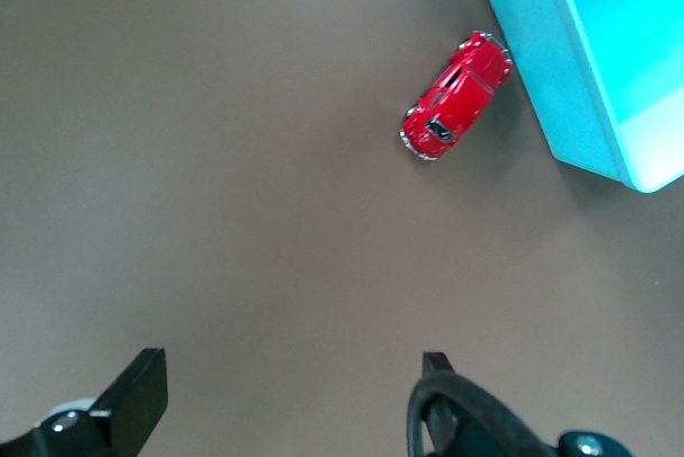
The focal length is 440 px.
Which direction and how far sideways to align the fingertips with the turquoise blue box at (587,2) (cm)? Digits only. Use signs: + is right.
22.3
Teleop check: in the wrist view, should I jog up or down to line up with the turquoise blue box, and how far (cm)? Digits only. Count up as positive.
19.7
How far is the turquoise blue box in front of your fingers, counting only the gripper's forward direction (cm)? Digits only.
20.6
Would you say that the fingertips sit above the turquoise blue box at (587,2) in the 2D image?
no
